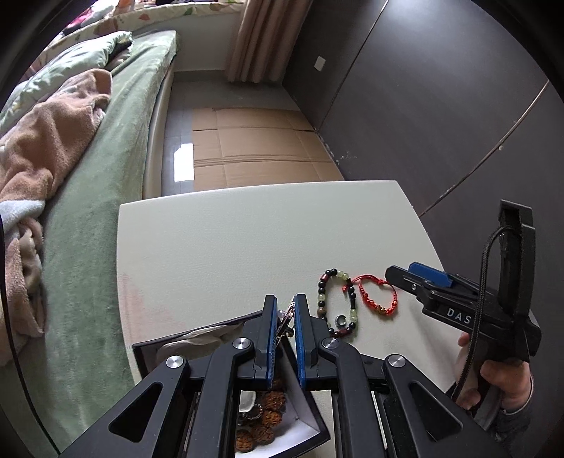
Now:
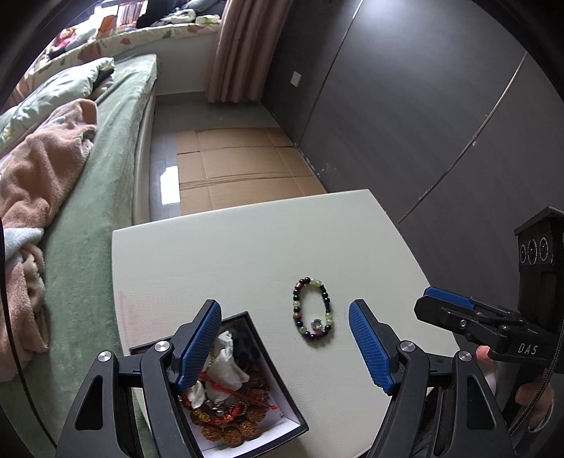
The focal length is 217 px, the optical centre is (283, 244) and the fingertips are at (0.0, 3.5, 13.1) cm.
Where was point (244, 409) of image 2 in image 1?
[259, 413]
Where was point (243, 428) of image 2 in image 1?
[256, 433]
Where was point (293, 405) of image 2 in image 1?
[315, 411]
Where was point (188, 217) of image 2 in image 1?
[202, 194]
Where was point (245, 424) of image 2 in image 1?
[259, 428]
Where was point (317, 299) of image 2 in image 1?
[342, 294]
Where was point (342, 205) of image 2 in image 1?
[366, 193]
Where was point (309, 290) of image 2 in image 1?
[335, 283]
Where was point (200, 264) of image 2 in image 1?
[215, 245]
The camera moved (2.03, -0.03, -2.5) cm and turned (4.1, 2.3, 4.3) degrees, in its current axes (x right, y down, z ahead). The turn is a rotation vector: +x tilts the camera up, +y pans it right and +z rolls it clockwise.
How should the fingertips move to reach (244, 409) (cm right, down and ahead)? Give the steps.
In image 1: (259, 413)
Lens distortion: large, but it has little effect on this depth
Corrected for the turn = (259, 413) rotated by (-4.1, -2.3, -4.3) degrees = (263, 442)
Shift in y = 442 - 409 = 33 px
Pixels from centre = 442 - 244 = 198 px
Depth = (focal length · move down - pixels from centre · move ahead) / shift = (217 · (-0.03) - 198 · (-2.5)) / 33 = (-6.51 - (-495)) / 33 = 488.49 / 33 = 14.8 cm
Right of the camera ≈ -3.5 cm
Down from the camera ≈ 14.5 cm
From the fingertips = (right, down, depth) - fingertips = (-3.5, 14.5, 14.8) - (0.0, 3.5, 13.1) = (-3.5, 11.0, 1.7) cm
Between the fingers? no
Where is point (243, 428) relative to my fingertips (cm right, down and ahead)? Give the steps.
In image 1: (256, 433)
Lens distortion: large, but it has little effect on this depth
Corrected for the turn = (256, 433) rotated by (-4.1, -2.3, -4.3) degrees = (261, 465)
Shift in y = 465 - 428 = 37 px
Pixels from centre = 465 - 244 = 221 px
Depth = (focal length · move down - pixels from centre · move ahead) / shift = (217 · (-0.03) - 221 · (-2.5)) / 37 = (-6.51 - (-552.5)) / 37 = 545.99 / 37 = 14.8 cm
Right of the camera ≈ -3.8 cm
Down from the camera ≈ 17.4 cm
From the fingertips = (right, down, depth) - fingertips = (-3.8, 17.4, 14.8) - (0.0, 3.5, 13.1) = (-3.8, 13.9, 1.7) cm
Between the fingers? no
